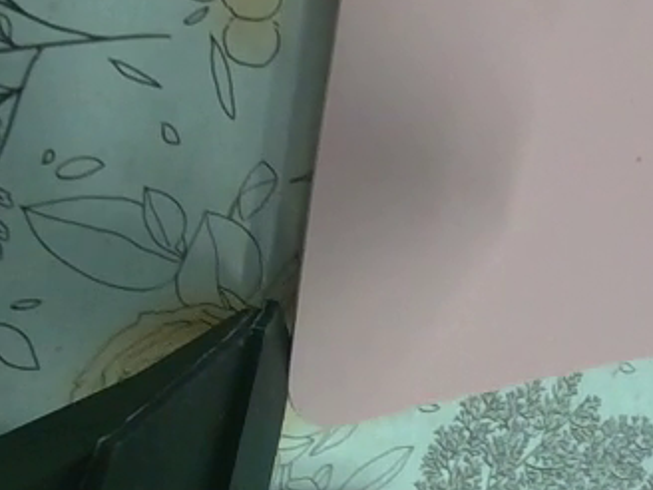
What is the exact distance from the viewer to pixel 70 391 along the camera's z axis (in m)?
0.15

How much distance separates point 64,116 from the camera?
0.432ft

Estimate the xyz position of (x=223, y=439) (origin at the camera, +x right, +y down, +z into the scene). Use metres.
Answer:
(-0.013, 0.026, 0.121)

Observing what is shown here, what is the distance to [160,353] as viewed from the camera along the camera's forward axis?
0.15 metres

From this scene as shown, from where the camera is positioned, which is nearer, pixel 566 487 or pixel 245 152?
pixel 245 152

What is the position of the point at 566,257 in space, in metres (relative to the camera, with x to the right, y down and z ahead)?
(0.056, 0.003, 0.195)

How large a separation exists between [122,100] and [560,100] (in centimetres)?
9.1

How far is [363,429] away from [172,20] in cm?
9.0

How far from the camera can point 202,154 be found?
0.471ft

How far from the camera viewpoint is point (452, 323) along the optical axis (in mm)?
183

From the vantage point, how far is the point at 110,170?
13.7 cm

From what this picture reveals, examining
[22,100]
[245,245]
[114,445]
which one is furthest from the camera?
[245,245]

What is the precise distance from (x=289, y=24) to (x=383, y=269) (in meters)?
0.05

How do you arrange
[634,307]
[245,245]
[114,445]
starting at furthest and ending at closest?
[634,307] → [245,245] → [114,445]

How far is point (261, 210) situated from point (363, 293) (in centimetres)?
2.9

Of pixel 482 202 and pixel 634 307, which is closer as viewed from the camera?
pixel 482 202

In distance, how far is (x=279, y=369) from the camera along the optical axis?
0.483 feet

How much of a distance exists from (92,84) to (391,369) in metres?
0.08

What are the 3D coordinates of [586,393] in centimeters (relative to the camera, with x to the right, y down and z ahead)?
(6.7, 3.8, 21.5)

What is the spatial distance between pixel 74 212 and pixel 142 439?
0.05 metres

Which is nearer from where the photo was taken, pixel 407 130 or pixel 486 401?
pixel 407 130

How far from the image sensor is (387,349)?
0.577ft

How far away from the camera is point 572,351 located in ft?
0.68
